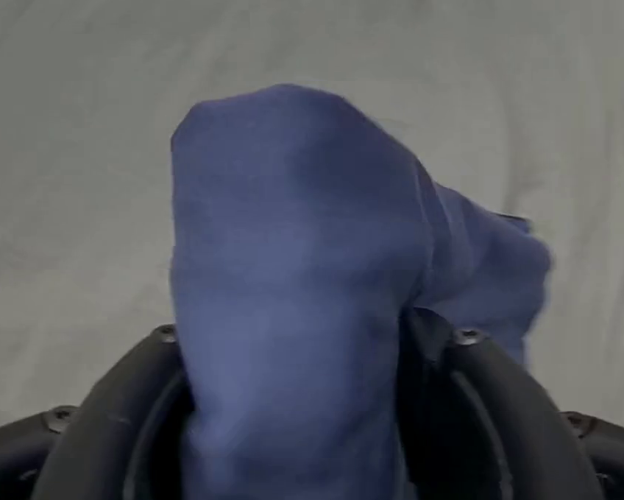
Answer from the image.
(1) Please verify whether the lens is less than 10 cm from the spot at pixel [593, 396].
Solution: nope
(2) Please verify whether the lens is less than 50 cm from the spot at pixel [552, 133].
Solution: yep
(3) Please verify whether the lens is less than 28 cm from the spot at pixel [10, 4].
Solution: yep
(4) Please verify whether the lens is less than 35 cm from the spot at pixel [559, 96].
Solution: yep
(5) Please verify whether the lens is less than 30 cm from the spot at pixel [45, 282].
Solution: yep
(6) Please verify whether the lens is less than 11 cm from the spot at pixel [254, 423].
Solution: yep
